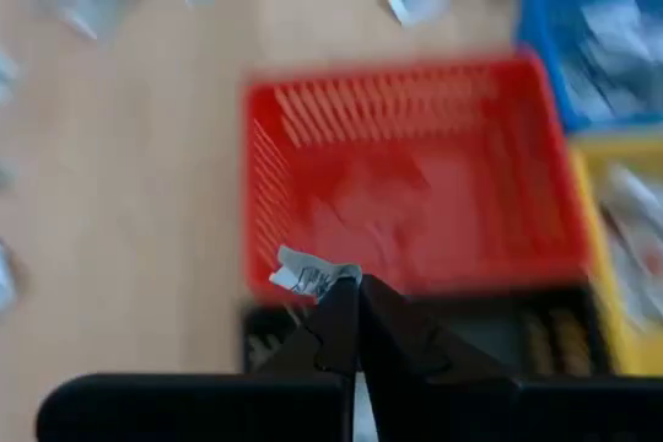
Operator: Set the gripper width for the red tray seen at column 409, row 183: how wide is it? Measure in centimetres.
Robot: Close to 14.8 cm.
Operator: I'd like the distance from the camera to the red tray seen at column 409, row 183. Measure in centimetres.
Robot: It's 24.2 cm away.
